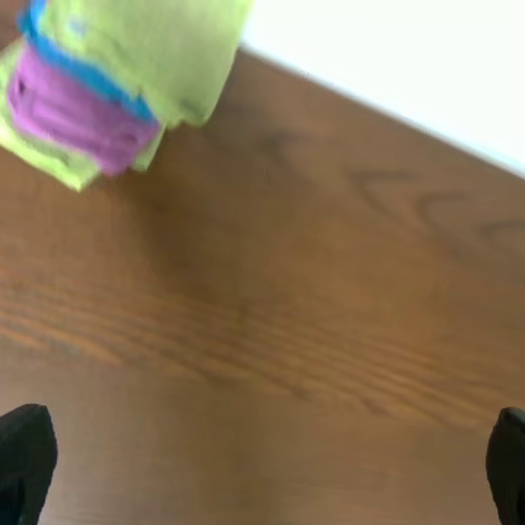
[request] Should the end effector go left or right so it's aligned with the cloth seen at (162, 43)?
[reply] left
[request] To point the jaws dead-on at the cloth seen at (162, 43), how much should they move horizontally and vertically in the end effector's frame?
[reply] 7.5 cm to the left / 6.5 cm up
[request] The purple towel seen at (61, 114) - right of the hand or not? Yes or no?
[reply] no
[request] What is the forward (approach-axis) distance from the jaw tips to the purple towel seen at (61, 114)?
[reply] 30.9 cm
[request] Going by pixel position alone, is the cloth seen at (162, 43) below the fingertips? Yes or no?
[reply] no
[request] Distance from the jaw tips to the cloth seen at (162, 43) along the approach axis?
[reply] 30.3 cm
